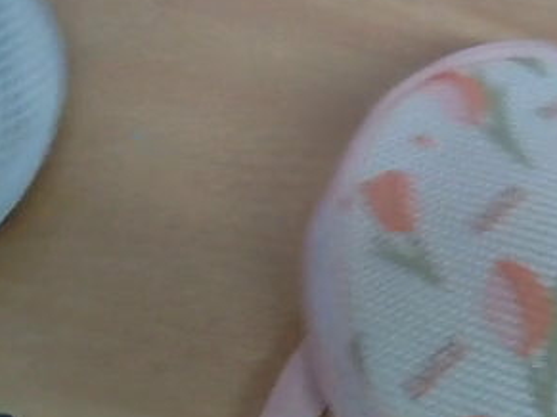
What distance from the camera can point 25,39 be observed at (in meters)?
0.288

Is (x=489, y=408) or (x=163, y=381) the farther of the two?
(x=163, y=381)

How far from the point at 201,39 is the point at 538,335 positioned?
19.0 cm

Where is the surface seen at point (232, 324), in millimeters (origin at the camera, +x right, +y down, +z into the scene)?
(-15, 41, 271)

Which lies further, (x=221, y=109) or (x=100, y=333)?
(x=221, y=109)

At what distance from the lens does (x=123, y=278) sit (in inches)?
10.77

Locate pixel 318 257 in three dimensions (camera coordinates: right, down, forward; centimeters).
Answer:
(1.5, 1.7, 26.6)

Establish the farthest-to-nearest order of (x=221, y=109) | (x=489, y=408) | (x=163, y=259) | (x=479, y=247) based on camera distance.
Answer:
(x=221, y=109) → (x=163, y=259) → (x=479, y=247) → (x=489, y=408)

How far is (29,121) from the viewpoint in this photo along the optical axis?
0.923 feet

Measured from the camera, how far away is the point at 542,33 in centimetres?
35.9

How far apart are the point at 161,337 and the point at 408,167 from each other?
0.341 feet

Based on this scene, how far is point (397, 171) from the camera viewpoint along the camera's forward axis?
0.871ft

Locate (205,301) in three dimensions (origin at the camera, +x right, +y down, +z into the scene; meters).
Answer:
(-0.025, 0.033, 0.273)

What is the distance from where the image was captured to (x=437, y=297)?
9.41 inches

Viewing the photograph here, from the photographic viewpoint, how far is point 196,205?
29.1 cm

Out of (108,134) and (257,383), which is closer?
(257,383)

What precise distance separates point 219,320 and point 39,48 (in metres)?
0.123

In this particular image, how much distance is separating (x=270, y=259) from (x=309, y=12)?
0.126 meters

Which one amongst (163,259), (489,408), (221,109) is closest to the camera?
(489,408)

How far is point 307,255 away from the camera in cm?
27.6

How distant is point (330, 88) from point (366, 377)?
0.447 ft

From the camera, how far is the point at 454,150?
267 mm

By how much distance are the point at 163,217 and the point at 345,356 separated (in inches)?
3.47
